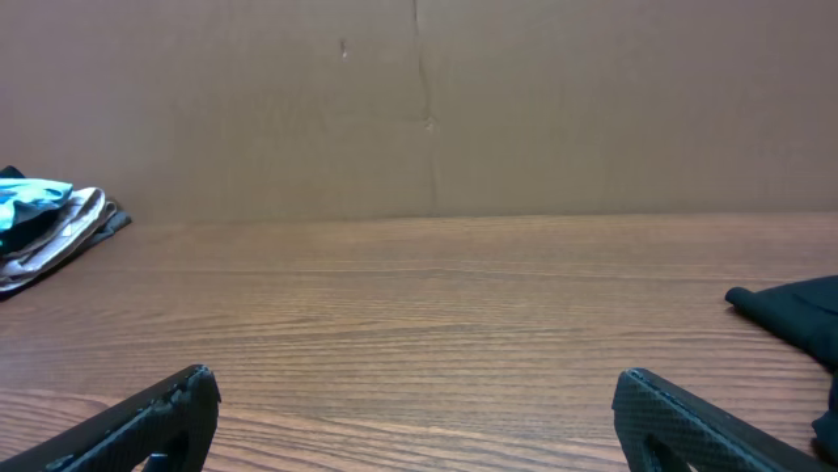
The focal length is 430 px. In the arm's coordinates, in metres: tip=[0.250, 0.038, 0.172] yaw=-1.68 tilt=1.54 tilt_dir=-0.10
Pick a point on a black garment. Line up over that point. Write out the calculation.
Black garment: pixel (792, 308)
Spot straight below the gripper: below the image
Error right in the image ≈ 0.301 m
Error up in the image ≈ 0.224 m
Image right, in the arm's axes = (cos(yaw), sin(yaw)) = (cos(-1.68), sin(-1.68)) = (-0.109, -0.994)
Image up, in the arm's axes = (-sin(yaw), cos(yaw)) = (0.994, -0.109)
Move = error right × image right + error up × image up = 0.301 × (-0.109, -0.994) + 0.224 × (0.994, -0.109) = (0.190, -0.324) m
Target = tip + move = (0.250, 0.038) + (0.190, -0.324) = (0.440, -0.286) m
Distance to move = √(0.190² + (-0.324)²) = 0.376 m
Lined up to begin with (within 0.02 m)? 0.376 ≥ 0.02, so no
